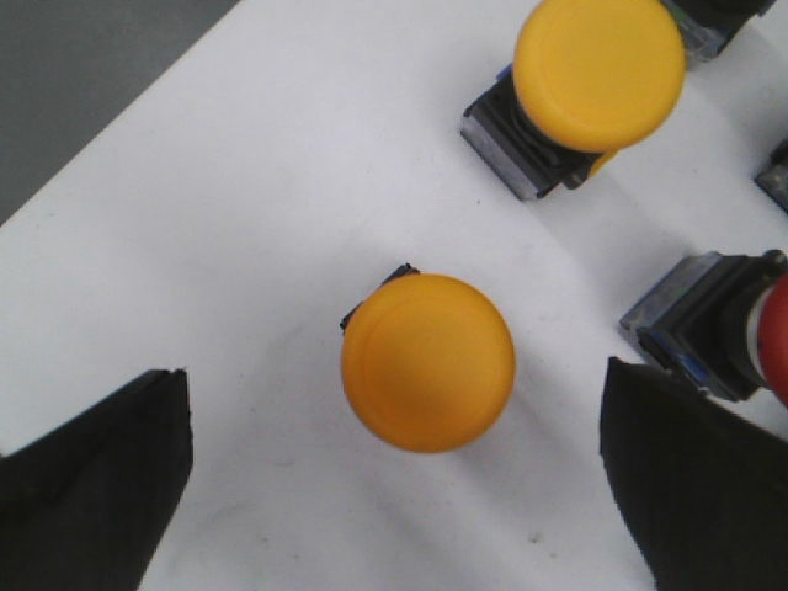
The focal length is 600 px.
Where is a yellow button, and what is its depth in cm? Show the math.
Location: (427, 350)
Edge pixels: (428, 275), (428, 451)
Span in pixels = 451 - 275 = 176 px
True span: about 3.8 cm
Depth = focal length * true span / span in pixels = 600 * 3.8 / 176 = 13.0 cm
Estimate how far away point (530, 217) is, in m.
0.207
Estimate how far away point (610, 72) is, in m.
0.134
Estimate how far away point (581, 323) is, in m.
0.206
